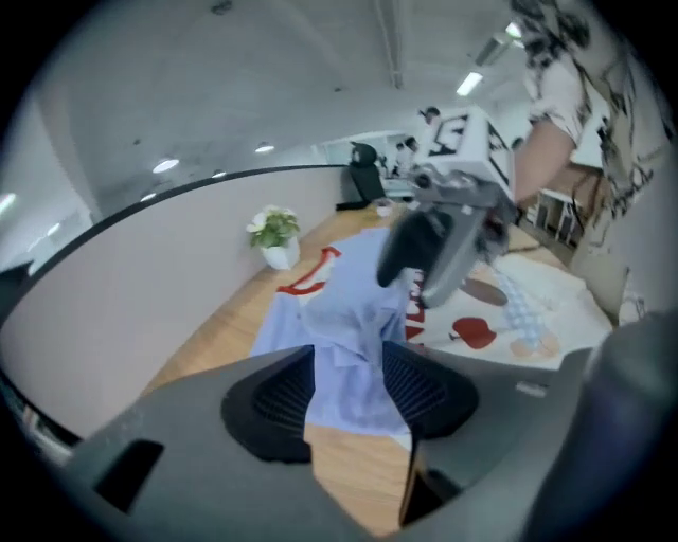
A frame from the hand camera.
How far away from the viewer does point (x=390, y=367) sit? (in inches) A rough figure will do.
Approx. 3 inches
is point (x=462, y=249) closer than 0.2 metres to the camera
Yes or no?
Yes
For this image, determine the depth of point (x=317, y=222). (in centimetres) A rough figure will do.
Approx. 67 centimetres
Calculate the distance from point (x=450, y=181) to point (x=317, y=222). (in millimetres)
Approx. 602 millimetres
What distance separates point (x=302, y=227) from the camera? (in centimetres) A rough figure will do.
Approx. 57 centimetres
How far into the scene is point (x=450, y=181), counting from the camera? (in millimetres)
Approx. 125 millimetres
